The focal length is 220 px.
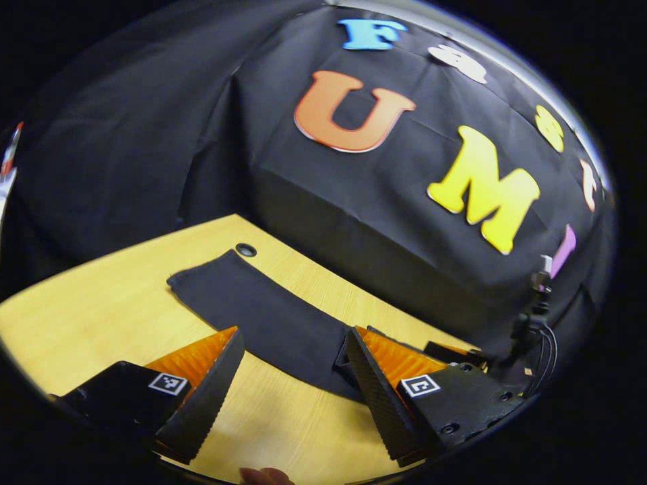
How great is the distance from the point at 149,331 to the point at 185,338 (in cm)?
5.5

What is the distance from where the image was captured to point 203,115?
48.3 cm

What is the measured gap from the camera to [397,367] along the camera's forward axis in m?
0.086

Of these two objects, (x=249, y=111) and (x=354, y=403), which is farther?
(x=249, y=111)

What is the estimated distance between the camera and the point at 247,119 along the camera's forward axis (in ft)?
1.645

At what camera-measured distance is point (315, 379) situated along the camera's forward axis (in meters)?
0.258

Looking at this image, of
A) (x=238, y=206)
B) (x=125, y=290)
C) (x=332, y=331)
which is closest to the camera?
(x=125, y=290)

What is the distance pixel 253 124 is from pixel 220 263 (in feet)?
1.471

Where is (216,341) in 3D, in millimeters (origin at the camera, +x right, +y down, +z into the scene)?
(-64, 68, 106)

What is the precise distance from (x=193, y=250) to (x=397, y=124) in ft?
1.934

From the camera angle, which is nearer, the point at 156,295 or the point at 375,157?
the point at 156,295

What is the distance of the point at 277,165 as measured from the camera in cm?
53.5

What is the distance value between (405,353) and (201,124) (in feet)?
2.478

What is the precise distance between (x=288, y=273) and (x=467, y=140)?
0.624 m

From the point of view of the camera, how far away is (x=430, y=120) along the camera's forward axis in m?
0.436

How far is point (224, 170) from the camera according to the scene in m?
0.594

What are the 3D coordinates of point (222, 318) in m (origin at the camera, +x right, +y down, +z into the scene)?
(-0.151, 0.131, 0.281)

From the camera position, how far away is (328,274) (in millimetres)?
569

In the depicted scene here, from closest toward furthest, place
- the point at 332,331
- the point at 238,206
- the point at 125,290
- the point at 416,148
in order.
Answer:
the point at 125,290
the point at 332,331
the point at 416,148
the point at 238,206

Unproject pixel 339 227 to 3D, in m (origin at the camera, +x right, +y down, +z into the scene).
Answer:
(0.042, -0.045, 0.562)

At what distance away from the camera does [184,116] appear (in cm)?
44.6

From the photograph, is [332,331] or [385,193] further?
[385,193]

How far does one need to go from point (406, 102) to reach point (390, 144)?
0.162m
